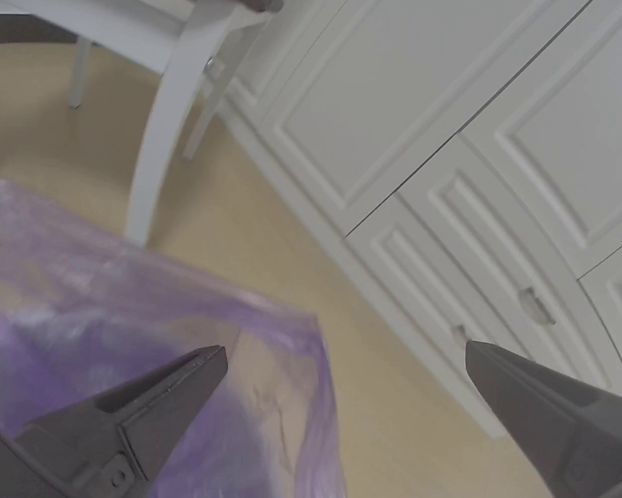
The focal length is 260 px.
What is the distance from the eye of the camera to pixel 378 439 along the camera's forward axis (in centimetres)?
45.8

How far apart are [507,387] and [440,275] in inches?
21.11

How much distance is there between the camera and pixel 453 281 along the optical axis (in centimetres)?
53.0

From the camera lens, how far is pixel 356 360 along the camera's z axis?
558 mm

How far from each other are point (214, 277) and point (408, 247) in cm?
41.6

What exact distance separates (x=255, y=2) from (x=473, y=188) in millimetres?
482

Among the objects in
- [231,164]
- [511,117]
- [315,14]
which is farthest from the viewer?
[231,164]

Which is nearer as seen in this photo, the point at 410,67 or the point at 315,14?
the point at 410,67

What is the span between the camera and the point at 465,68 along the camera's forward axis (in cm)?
37.2

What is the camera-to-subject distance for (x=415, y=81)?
435 millimetres

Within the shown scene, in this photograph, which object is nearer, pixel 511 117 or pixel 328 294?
pixel 511 117

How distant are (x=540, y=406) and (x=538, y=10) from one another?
2.057 feet

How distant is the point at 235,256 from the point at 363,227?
0.992 ft

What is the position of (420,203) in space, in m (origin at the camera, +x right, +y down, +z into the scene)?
(0.231, -0.093, 0.515)

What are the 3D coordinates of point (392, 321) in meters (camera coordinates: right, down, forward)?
(0.216, 0.199, 0.675)

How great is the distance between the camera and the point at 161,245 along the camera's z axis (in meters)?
0.453

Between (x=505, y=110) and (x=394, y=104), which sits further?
(x=394, y=104)

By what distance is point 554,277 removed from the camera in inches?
15.54

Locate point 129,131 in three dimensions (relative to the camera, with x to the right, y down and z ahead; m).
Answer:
(-0.454, -0.271, 0.535)

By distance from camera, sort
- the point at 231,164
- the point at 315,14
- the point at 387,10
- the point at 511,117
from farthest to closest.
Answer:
the point at 231,164 → the point at 315,14 → the point at 387,10 → the point at 511,117

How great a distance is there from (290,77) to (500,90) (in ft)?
1.630

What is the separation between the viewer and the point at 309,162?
64.3 centimetres

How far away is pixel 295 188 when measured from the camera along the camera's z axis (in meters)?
0.708
